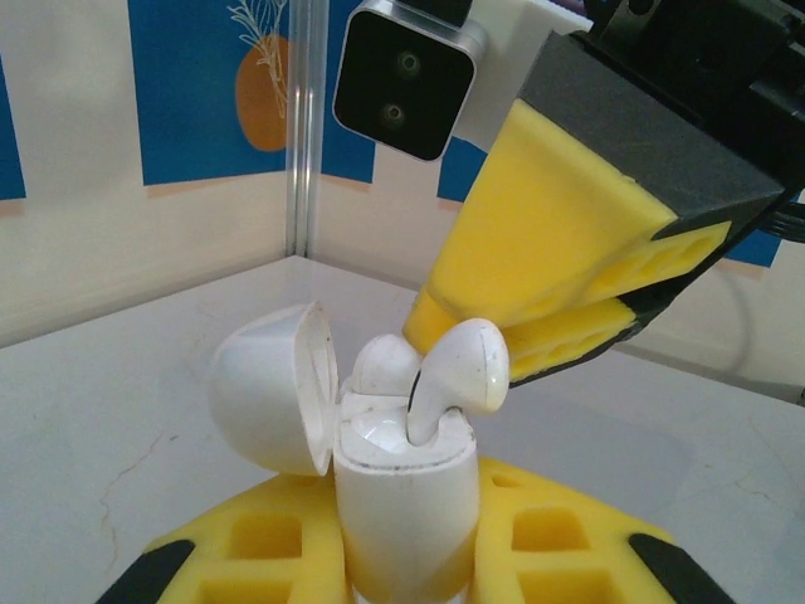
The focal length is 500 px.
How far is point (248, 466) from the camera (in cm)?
35.3
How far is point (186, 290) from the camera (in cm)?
62.2
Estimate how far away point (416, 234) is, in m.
0.750
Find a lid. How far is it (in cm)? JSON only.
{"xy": [272, 371], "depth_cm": 6.1}
